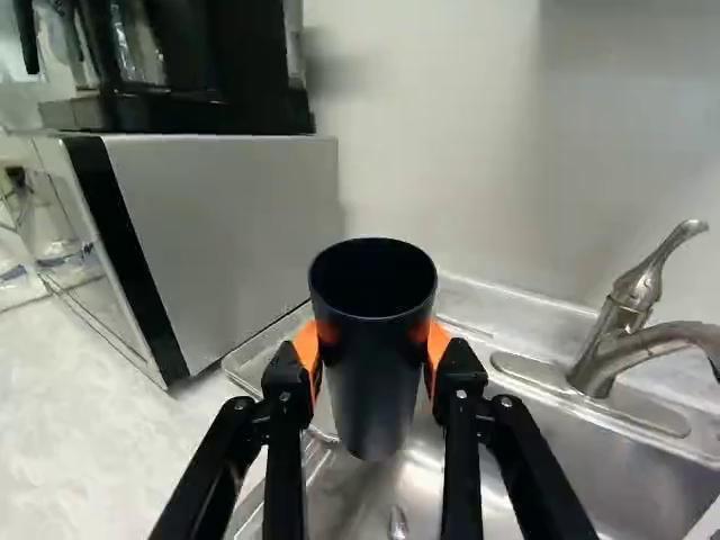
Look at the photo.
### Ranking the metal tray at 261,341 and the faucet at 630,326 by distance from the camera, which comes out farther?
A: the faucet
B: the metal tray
B

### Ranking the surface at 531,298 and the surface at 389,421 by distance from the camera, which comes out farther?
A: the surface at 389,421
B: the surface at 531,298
B

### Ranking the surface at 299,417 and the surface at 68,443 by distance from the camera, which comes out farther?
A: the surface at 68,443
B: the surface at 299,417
A

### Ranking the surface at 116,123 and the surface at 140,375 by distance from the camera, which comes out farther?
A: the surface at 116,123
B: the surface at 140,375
B

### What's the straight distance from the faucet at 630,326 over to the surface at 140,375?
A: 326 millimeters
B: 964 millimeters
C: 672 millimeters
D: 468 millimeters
C

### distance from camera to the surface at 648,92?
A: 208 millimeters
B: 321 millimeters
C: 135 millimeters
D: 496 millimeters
B

